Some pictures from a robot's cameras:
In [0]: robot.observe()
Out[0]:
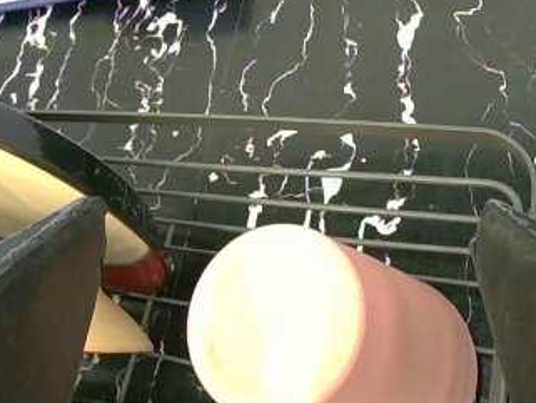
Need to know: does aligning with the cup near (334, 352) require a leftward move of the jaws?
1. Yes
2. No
2
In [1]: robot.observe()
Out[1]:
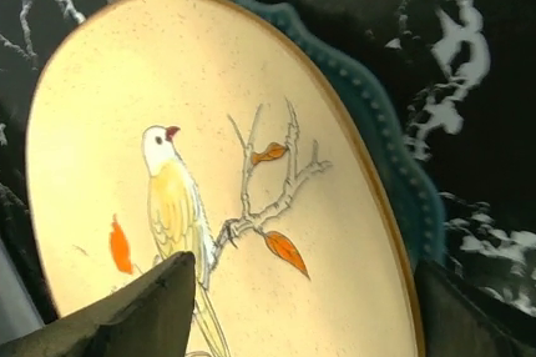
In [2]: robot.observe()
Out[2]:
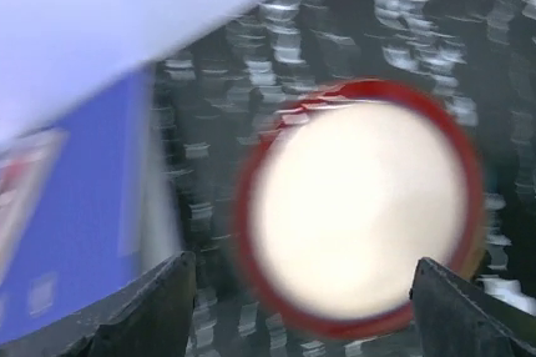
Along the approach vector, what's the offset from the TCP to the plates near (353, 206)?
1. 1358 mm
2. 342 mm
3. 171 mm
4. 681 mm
3
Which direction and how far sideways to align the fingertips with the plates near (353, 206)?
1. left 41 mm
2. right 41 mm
2
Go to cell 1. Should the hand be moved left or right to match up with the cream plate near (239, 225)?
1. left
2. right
1
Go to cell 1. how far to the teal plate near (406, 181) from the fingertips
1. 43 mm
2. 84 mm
1
